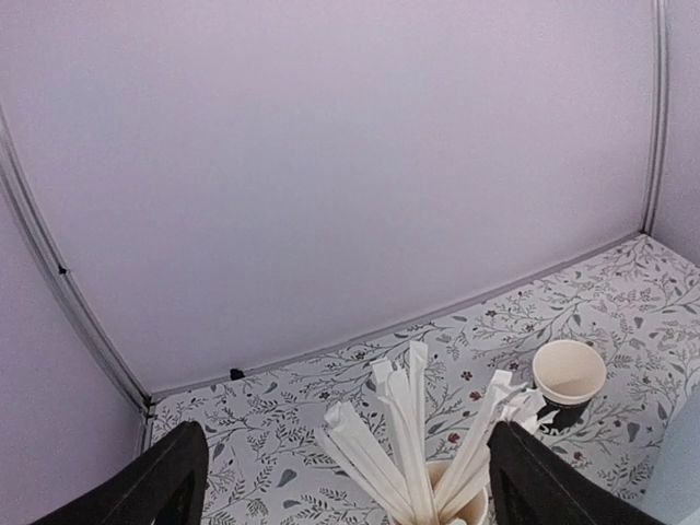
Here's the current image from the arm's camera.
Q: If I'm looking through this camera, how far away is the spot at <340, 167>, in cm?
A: The depth is 50.6 centimeters.
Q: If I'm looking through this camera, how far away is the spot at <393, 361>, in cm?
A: The depth is 56.7 centimeters.
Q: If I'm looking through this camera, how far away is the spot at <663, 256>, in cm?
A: The depth is 61.3 centimeters.
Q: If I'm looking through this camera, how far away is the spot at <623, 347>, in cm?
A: The depth is 46.7 centimeters.
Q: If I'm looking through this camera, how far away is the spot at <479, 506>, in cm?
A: The depth is 25.6 centimeters.
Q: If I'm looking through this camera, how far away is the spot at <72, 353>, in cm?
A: The depth is 45.4 centimeters.
